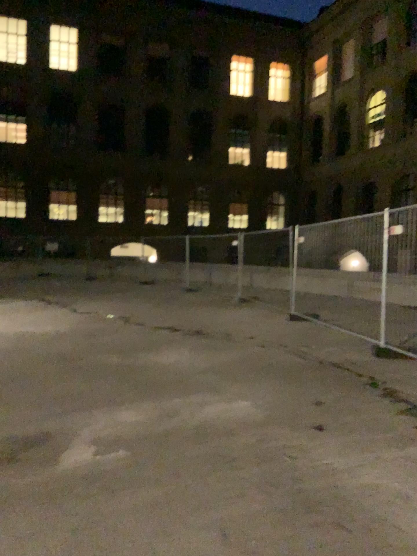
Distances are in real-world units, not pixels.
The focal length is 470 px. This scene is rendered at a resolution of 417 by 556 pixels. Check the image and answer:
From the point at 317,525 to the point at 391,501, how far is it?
0.50 meters

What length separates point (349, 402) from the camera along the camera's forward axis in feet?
13.5

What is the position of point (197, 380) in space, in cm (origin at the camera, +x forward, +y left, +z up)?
(474, 10, -110)

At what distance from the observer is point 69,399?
4062 mm

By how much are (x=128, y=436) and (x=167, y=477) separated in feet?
2.28

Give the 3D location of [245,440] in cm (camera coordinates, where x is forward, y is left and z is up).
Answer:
(319, -26, -116)

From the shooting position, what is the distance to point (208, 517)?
224 cm

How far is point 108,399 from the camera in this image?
4.07 metres

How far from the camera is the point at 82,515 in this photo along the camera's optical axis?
226cm

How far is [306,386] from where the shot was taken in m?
4.57

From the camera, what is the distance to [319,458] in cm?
293

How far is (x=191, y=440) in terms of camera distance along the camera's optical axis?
3.18m

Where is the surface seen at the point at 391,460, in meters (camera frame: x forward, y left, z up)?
(2.93, -1.15, -1.18)

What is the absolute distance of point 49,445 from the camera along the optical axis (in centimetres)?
310
